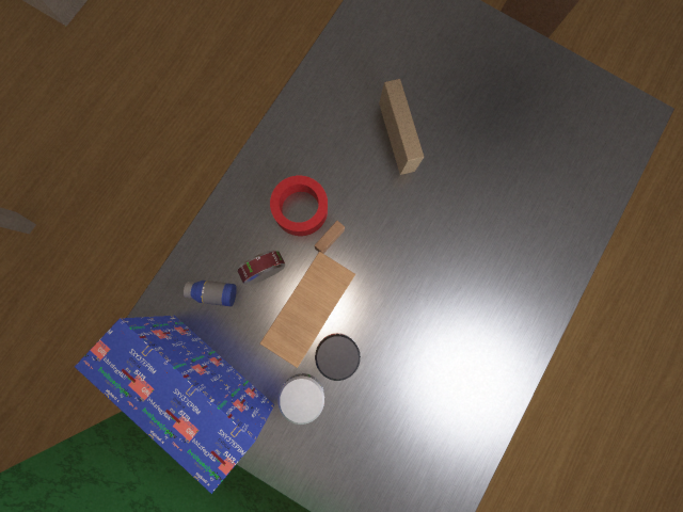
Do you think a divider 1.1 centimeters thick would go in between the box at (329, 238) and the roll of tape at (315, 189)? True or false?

True

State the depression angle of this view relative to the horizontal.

About 82 degrees

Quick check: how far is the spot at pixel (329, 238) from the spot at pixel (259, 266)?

About 14.2 centimeters

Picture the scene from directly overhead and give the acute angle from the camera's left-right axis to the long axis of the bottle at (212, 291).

About 7 degrees

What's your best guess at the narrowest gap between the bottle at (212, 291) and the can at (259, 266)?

About 2.1 centimeters

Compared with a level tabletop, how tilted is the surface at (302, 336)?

About 0 degrees

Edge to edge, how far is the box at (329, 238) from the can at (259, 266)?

About 6.4 centimeters

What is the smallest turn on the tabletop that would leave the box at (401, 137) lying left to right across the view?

About 75 degrees

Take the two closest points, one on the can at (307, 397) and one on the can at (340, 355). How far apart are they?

About 1.6 centimeters

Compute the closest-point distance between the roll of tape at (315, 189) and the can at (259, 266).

About 4.5 centimeters

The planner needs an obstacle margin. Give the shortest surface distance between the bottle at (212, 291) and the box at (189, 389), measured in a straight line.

About 4.3 centimeters

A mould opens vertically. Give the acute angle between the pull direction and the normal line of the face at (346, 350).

About 0 degrees

